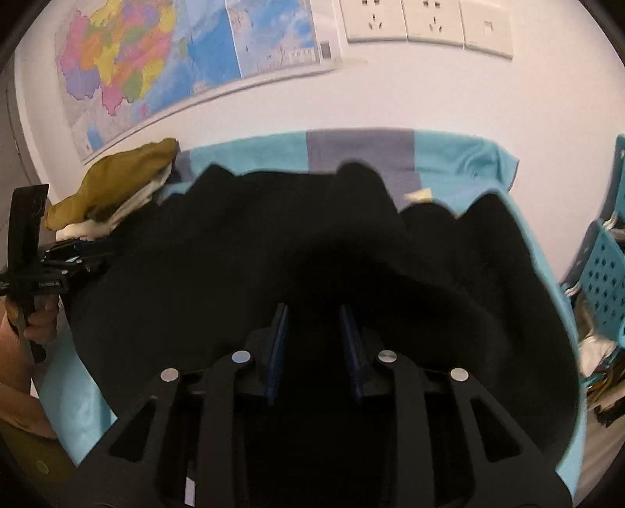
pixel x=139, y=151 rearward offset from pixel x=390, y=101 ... 7.9 centimetres.
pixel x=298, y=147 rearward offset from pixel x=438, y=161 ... 5.5 centimetres.
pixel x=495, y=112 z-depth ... 23.1 centimetres.
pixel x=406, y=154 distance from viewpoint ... 31.7 centimetres.
